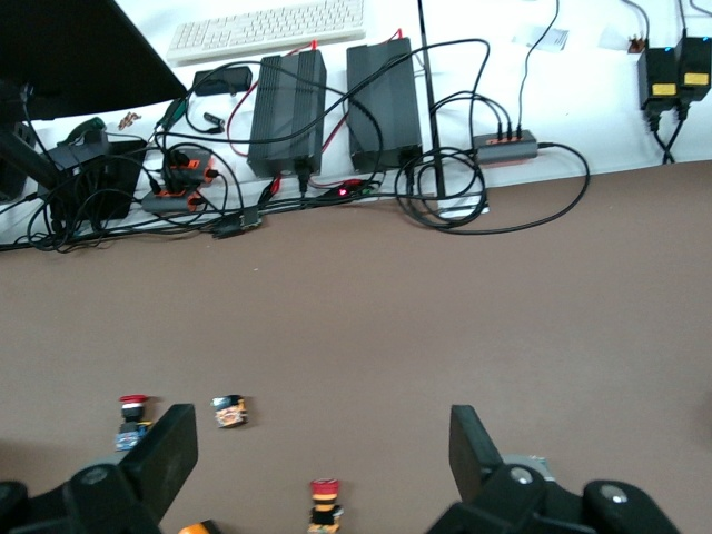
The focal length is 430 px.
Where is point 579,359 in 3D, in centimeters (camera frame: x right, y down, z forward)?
(29.8, 11.9, 58.1)

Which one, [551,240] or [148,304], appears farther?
[148,304]

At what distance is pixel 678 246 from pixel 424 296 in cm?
36.8

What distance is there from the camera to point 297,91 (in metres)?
0.78

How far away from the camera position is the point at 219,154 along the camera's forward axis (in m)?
0.83

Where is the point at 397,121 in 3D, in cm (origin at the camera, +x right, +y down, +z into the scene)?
(6.4, -24.9, 71.4)

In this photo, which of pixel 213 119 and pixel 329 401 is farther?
pixel 213 119

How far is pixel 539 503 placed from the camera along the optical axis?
0.10 meters

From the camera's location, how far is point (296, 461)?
597mm

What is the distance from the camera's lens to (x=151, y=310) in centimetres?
72.4

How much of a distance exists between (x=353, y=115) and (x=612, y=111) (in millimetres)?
437

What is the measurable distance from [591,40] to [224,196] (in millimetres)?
727

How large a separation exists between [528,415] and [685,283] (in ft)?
0.95

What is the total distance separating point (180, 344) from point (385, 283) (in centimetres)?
34.4

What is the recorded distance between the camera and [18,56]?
0.60m

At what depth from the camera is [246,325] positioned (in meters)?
0.68

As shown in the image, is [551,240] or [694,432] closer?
[694,432]

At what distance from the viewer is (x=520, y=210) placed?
2.207 feet

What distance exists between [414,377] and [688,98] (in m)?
0.62

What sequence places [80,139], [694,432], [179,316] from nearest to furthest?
[694,432]
[179,316]
[80,139]

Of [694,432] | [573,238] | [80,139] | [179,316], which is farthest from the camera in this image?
[80,139]

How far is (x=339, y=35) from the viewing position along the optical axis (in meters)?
0.87

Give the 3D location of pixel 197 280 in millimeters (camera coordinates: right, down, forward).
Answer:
(-274, 15, 730)
